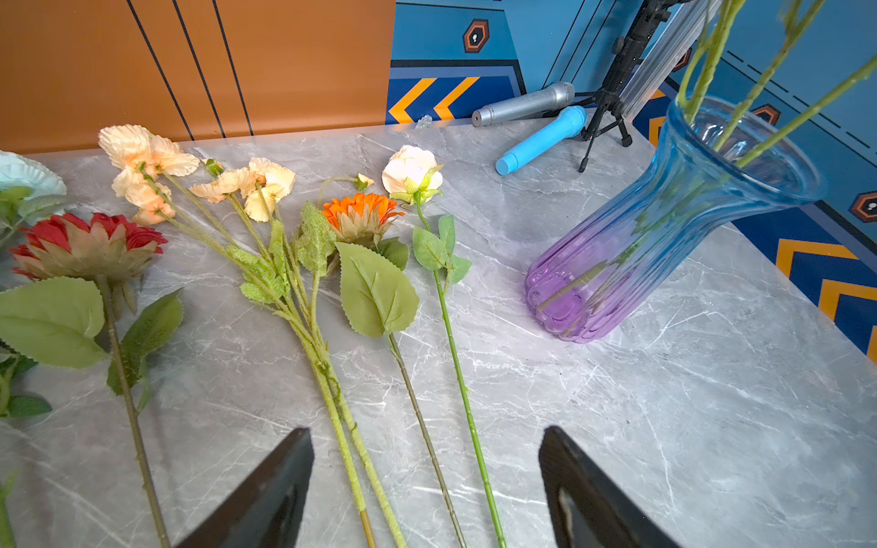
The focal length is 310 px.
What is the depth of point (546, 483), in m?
0.096
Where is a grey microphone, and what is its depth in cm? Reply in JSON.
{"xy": [552, 97], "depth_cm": 57.8}
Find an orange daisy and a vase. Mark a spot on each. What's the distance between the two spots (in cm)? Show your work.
Orange daisy: pixel (361, 218), depth ≈ 30.0 cm
Vase: pixel (598, 272), depth ≈ 28.3 cm
Difference in the image plane ≈ 22.9 cm
Depth difference = 30.0 - 28.3 = 1.7 cm
Straight-line distance = √(difference in the image plane² + depth difference²) = √(22.9² + 1.7²) = 23.0 cm
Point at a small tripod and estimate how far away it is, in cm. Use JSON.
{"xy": [628, 46], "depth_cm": 47.8}
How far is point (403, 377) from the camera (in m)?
0.287
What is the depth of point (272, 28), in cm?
35.9
